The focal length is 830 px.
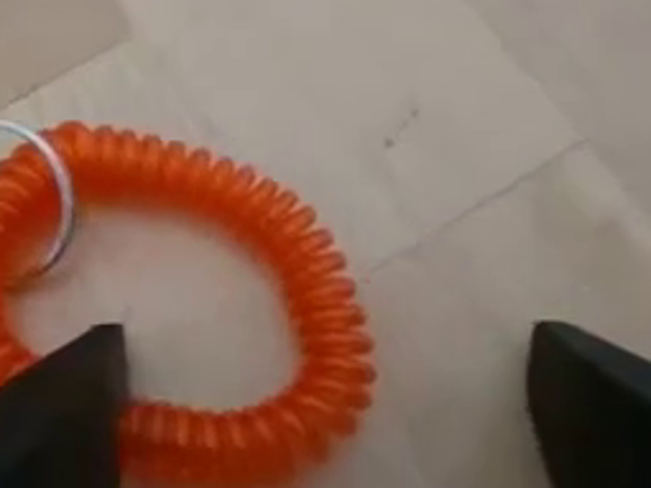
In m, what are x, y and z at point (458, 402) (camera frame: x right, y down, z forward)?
(0.017, 0.020, 0.109)

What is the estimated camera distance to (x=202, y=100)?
0.119 metres

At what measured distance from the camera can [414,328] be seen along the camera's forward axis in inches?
4.38

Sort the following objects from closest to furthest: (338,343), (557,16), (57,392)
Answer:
(57,392), (338,343), (557,16)

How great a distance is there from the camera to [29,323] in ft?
0.354

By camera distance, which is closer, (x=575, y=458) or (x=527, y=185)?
(x=575, y=458)

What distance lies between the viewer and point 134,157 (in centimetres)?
11.2

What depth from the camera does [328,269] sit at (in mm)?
110

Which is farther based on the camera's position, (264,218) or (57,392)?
(264,218)

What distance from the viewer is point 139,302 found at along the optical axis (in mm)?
110

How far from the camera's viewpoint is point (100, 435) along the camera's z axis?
0.292 feet

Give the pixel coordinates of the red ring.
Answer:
[154,302]

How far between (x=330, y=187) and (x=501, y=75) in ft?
0.103

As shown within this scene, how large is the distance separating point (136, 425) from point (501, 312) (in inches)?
1.97

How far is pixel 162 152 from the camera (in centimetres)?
11.2

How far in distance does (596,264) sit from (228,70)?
59 mm

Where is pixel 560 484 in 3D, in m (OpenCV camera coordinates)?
(0.027, 0.028, 0.100)

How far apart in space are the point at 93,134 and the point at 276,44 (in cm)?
3.1
